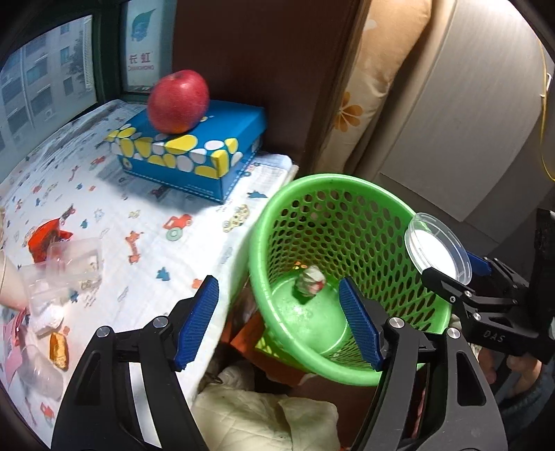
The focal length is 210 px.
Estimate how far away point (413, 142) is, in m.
0.459
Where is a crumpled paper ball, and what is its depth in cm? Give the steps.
Position in the image: (309, 285)
Edges: (301, 272), (319, 291)
Span in pixels = √((319 - 301)² + (291 - 272)²) = 26 px
True span ≈ 5.2 cm
Distance = focal length × true span / span in pixels = 210 × 5.2 / 26 = 42.0 cm
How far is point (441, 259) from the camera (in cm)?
18.0
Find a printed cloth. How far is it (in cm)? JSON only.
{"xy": [146, 243], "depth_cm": 23.7}
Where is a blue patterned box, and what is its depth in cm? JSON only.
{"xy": [194, 149], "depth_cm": 22.5}
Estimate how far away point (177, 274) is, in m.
0.220
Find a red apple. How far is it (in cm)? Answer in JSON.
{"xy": [179, 100], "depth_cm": 20.3}
